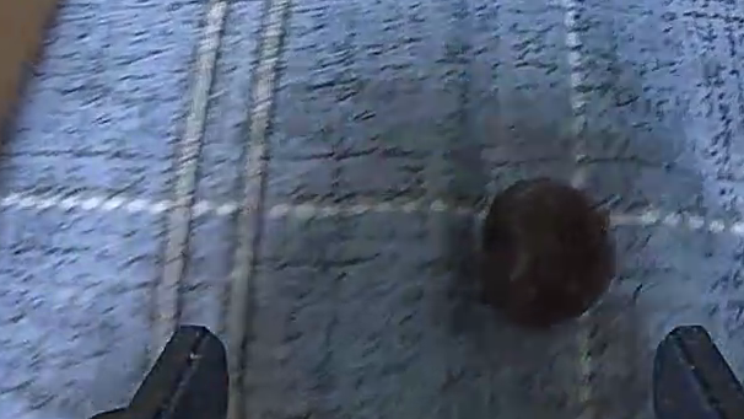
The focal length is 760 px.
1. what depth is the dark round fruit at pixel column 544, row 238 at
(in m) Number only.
0.134
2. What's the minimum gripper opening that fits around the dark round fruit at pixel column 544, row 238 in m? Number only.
0.025
